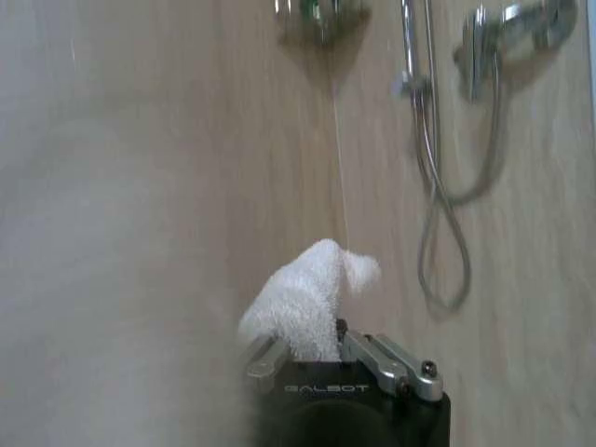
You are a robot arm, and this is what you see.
1. How distant is the point at column 332, row 142 from the point at column 430, row 276 in centimetres? Number only.
49.7
2. How far back from the lens is the point at column 430, row 276 in centimetres? Number only.
83.7
3. If I drew a straight line from the point at column 239, row 239 to the point at column 457, row 154, how long would it be in centimetres? Number only.
62.3
4. From where the camera stands, is the point at column 455, row 126 or the point at column 396, row 172 closer?
point at column 455, row 126
5. From the camera, how far is the point at column 239, row 239 in centimetres? Number only.
92.3
6. Work out how far the point at column 332, row 142 is from the camera's viewpoint. [centimetres] Number only.
111.3
7. the depth at the point at column 242, row 80 in centimetres? Number only.
94.4
8. Distance between the point at column 455, row 126 and the point at column 242, row 80 please
[centimetres] Number only.
61.9
